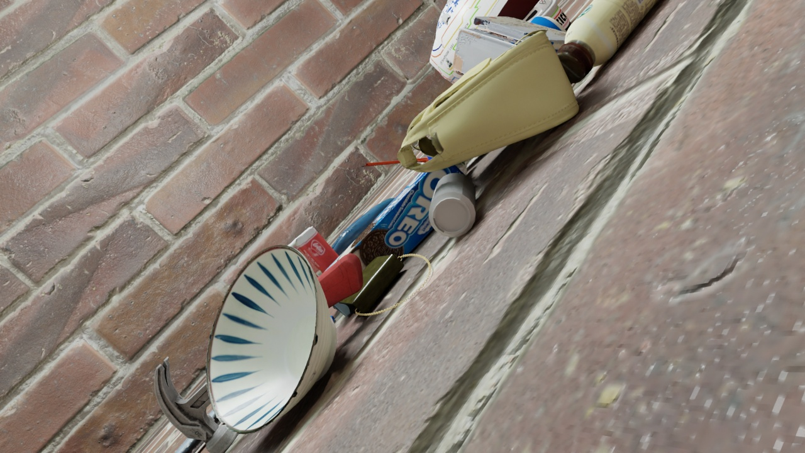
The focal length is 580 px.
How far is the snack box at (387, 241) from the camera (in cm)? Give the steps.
Edges: (462, 163), (341, 313)
True size ~ 23.8 cm
Apparent size = sqrt((462 - 341)**2 + (313 - 163)**2) = 193 px
Distance = focal length * true size / apparent size = 580 * 23.8 / 193 = 71.5 cm
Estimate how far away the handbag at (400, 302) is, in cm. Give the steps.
Edges: (417, 253), (366, 316)
True size ~ 8.4 cm
Apparent size = sqrt((417 - 366)**2 + (316 - 253)**2) = 81 px
Distance = focal length * true size / apparent size = 580 * 8.4 / 81 = 60.1 cm
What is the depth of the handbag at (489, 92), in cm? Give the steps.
Edges: (397, 156), (565, 72)
True size ~ 20.7 cm
Apparent size = sqrt((565 - 397)**2 + (156 - 72)**2) = 188 px
Distance = focal length * true size / apparent size = 580 * 20.7 / 188 = 63.9 cm
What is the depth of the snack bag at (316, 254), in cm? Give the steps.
Edges: (299, 234), (328, 266)
True size ~ 6.0 cm
Apparent size = sqrt((328 - 299)**2 + (266 - 234)**2) = 43 px
Distance = focal length * true size / apparent size = 580 * 6.0 / 43 = 80.9 cm
